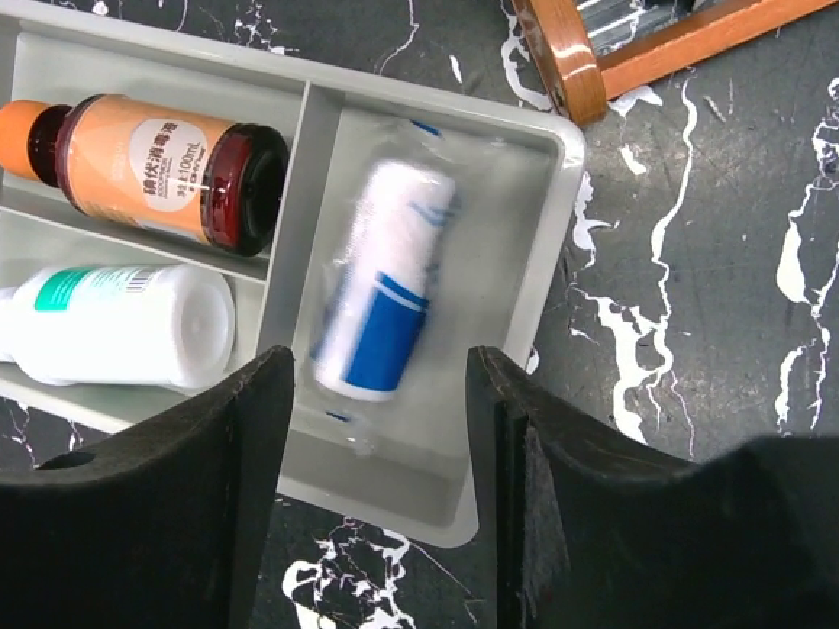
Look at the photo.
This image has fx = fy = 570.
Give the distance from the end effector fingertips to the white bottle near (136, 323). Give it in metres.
0.092 metres

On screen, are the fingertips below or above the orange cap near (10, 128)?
below

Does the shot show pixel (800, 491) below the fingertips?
yes

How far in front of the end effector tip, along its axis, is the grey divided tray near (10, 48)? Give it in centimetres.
13.9 centimetres

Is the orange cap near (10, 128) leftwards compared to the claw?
yes

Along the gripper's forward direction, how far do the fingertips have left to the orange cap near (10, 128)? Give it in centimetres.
8.7 centimetres

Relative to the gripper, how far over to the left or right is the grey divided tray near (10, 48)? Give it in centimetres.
14.9 centimetres left

